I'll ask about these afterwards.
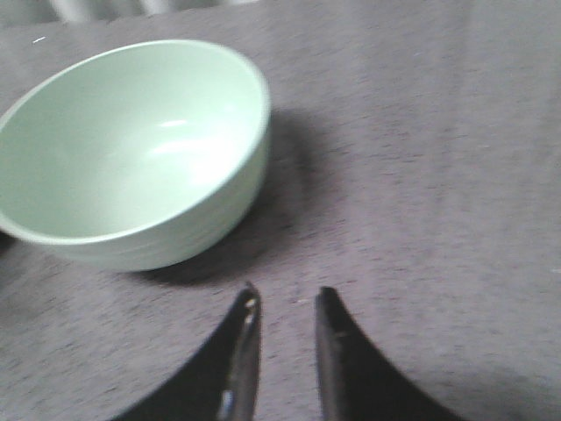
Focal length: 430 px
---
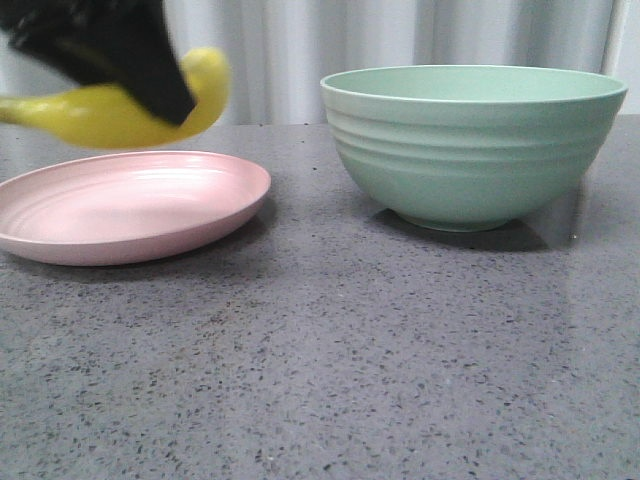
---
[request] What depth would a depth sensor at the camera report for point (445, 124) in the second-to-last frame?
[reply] 37.2cm
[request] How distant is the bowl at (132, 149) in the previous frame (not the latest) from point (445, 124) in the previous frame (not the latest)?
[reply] 27.3cm
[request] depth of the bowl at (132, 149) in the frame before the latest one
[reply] 37.8cm
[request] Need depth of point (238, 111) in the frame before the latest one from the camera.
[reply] 33.4cm
